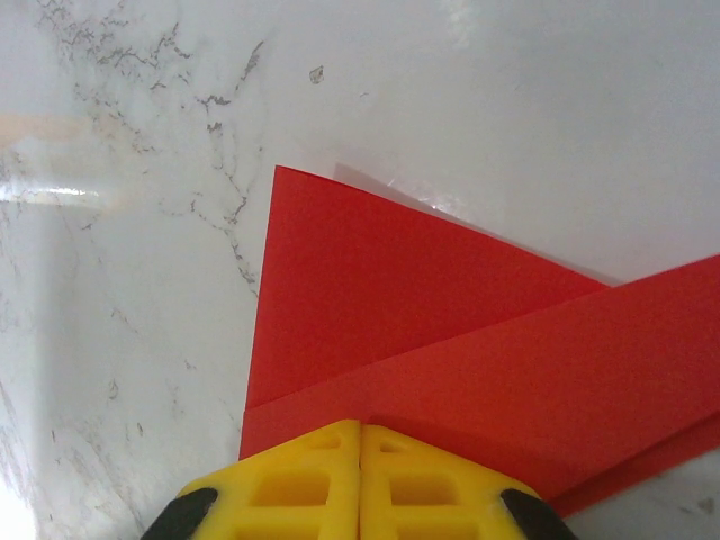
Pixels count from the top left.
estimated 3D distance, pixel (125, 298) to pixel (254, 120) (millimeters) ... 101
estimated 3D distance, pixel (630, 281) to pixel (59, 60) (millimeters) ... 224
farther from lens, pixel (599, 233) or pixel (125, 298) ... pixel (125, 298)
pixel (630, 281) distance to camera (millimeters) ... 58
